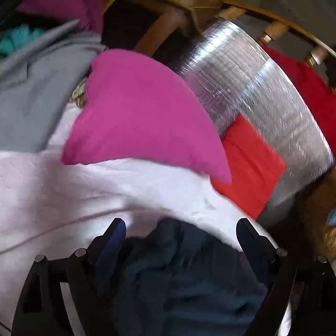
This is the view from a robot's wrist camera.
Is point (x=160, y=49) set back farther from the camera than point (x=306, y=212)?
No.
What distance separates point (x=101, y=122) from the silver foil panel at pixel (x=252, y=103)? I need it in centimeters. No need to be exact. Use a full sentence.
The vector from point (x=101, y=122) to the silver foil panel at pixel (x=252, y=103) has a length of 72 cm.
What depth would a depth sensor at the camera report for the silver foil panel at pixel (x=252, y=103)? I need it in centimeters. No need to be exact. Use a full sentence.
The z-distance from the camera to the silver foil panel at pixel (x=252, y=103) is 66 cm.
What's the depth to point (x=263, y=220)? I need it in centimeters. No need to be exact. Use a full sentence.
Point (x=263, y=220) appears at a camera distance of 98 cm.
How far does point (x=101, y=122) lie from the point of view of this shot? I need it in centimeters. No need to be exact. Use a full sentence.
Relative to the camera, point (x=101, y=122) sits at a depth of 21 cm.
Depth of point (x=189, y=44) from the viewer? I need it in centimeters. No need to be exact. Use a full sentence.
Point (x=189, y=44) appears at a camera distance of 59 cm.
